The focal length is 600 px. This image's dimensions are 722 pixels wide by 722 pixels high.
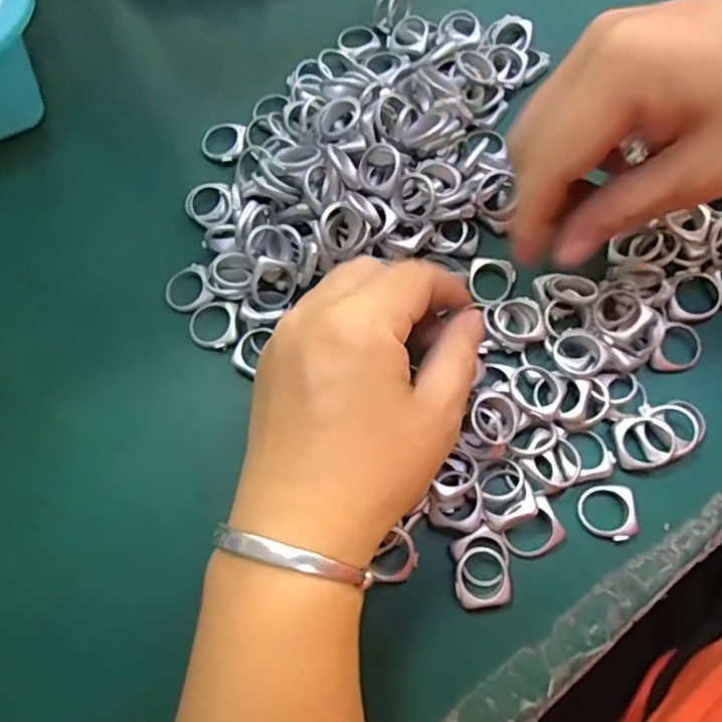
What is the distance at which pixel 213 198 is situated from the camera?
292 millimetres

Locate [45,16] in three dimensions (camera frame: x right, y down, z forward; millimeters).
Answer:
(-180, -197, 345)

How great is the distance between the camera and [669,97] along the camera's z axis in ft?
0.594

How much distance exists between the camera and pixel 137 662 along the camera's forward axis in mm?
228

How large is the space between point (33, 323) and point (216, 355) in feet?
0.290

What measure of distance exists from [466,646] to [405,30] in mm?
298

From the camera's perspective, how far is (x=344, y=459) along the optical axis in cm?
18.0

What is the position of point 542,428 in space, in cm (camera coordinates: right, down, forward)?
(7.4, 2.8, 24.5)

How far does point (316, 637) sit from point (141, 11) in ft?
1.151

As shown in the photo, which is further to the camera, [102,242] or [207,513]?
[102,242]

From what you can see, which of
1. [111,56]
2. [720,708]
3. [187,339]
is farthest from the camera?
[111,56]

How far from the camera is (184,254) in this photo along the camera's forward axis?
28.5 cm

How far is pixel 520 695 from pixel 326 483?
11.6cm

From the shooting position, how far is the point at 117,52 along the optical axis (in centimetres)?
33.8

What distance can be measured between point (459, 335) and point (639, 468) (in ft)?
0.304

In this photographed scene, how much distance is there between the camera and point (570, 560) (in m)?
0.234

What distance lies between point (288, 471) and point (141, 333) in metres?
0.127

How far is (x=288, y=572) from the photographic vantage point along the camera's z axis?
0.576 feet

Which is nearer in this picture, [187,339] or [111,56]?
[187,339]

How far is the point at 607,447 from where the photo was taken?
0.246 meters

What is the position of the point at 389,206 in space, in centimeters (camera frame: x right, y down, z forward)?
(1.3, -6.9, 26.9)

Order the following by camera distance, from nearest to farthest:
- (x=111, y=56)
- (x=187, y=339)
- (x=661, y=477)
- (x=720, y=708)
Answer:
(x=720, y=708), (x=661, y=477), (x=187, y=339), (x=111, y=56)

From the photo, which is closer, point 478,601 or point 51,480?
point 478,601
